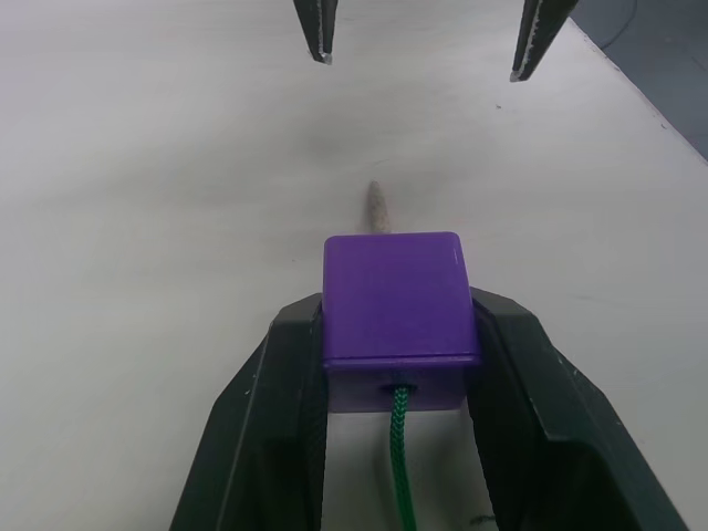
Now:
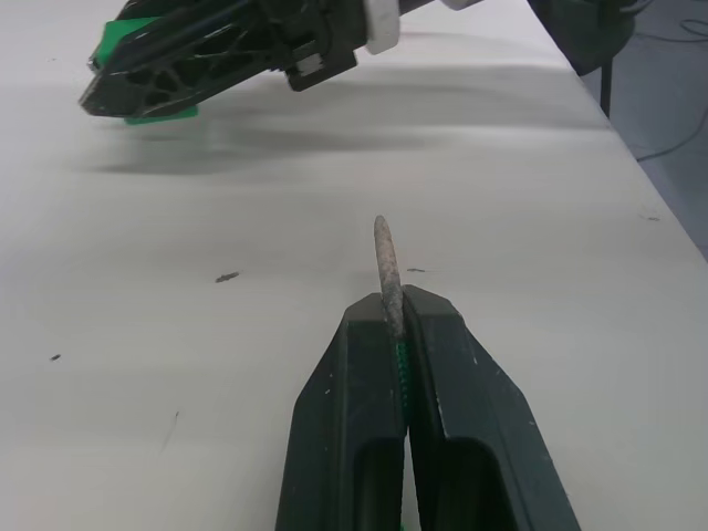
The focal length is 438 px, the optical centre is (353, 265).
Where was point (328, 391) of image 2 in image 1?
on the gripper
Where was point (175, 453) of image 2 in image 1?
out of view
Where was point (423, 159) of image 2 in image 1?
hidden
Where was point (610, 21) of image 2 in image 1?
out of view
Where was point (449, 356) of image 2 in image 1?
on the gripper
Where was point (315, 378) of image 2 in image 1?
on the gripper
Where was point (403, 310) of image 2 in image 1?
on the gripper
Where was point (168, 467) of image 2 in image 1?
out of view
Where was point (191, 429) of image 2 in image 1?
out of view
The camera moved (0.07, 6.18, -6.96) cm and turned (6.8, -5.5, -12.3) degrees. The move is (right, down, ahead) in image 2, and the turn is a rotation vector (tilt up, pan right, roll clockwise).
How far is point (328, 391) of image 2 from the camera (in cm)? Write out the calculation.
In image 1: it moves with the camera, so can't triangulate
Depth ≈ 6.8 cm
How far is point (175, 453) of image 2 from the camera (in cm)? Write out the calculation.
In image 1: out of view, so can't triangulate
Depth ≈ 10.3 cm
